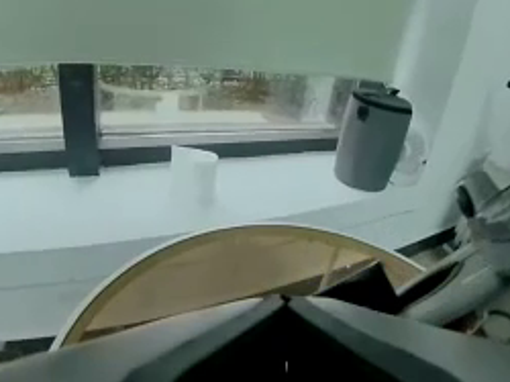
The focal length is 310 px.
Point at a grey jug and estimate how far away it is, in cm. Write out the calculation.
Location: (368, 139)
Edges: (342, 129), (405, 145)
Size in the image = √((405 - 342)² + (145 - 129)²) = 65 px
Physical size ≈ 19.2 cm
Depth = focal length × physical size / size in the image = 310 × 19.2 / 65 = 91.6 cm
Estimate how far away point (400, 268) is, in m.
0.529
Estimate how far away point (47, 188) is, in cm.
60.9
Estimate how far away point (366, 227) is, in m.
0.939
